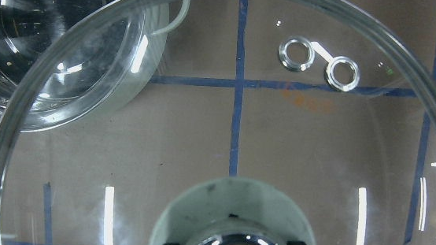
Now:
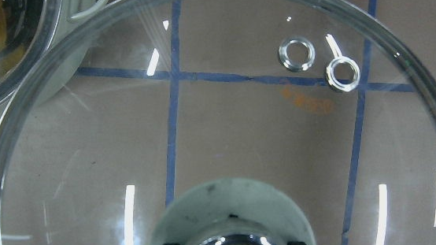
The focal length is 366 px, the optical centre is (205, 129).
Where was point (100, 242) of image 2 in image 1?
hidden
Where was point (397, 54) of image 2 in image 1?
moved
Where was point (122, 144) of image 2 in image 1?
[188, 147]
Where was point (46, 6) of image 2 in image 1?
[130, 25]
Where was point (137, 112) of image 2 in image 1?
[202, 117]
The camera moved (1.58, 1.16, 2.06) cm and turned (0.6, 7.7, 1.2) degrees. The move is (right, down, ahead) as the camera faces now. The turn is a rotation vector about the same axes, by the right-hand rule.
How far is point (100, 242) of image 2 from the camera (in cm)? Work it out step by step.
Match in image 1: hidden, so can't triangulate
Depth ≈ 40.0 cm
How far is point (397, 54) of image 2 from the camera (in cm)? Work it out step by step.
Match in image 1: it moved, so can't triangulate
Depth ≈ 17.5 cm
